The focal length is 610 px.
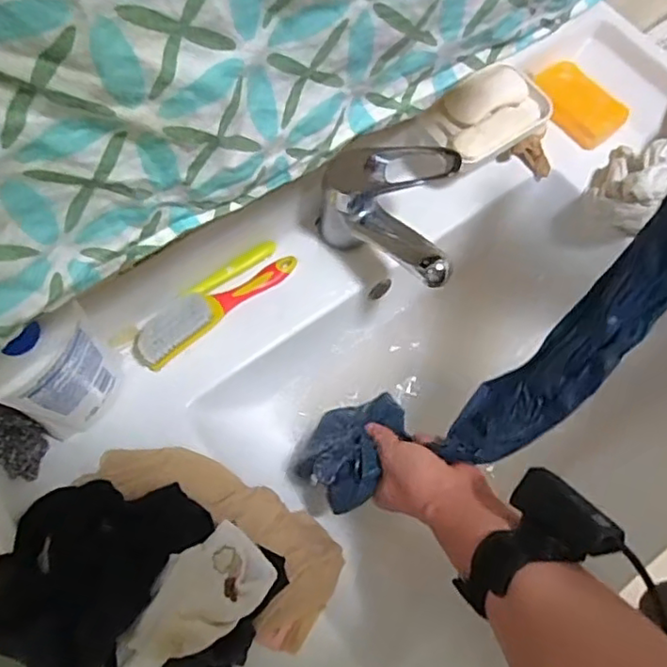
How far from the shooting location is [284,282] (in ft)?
1.984

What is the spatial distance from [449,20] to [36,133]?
0.191m

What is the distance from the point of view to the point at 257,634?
47.1 centimetres

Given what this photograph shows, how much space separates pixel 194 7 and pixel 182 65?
0.019 m

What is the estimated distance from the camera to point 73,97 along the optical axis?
0.199 metres

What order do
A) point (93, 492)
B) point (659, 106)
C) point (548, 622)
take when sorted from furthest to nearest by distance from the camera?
1. point (659, 106)
2. point (93, 492)
3. point (548, 622)

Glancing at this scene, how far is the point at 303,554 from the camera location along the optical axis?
1.682 ft

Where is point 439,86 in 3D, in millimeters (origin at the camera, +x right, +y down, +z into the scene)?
(54, -126, 324)

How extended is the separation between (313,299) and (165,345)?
0.149 m

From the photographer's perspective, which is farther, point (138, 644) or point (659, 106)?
point (659, 106)

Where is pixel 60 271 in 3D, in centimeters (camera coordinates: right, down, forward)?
(-11.3, -2.5, 25.3)

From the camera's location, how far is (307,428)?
65.6 centimetres

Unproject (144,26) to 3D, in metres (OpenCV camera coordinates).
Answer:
(-0.059, -0.095, 0.196)

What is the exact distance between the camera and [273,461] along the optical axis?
2.015 feet

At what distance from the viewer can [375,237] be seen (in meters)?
0.558

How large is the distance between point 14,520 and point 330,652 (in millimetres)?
274

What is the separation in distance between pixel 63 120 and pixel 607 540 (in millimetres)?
373

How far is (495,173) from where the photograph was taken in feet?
2.218

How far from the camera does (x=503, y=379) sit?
1.767 ft

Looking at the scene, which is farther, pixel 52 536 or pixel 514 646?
pixel 52 536

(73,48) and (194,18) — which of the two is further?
(194,18)

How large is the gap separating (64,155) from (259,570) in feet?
1.110

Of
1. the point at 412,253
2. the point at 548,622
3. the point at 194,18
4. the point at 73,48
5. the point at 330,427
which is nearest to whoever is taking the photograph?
the point at 73,48
